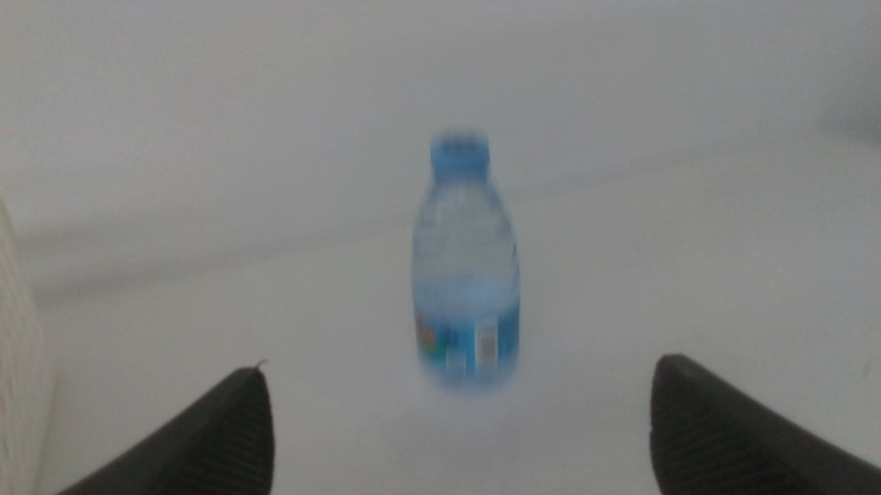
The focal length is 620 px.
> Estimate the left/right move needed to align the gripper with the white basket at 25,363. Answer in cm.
left 25.0 centimetres
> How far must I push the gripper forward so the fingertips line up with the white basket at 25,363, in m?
0.222 metres
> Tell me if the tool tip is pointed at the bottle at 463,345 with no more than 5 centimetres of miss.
no
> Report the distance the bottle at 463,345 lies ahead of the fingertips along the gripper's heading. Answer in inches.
8.5 inches
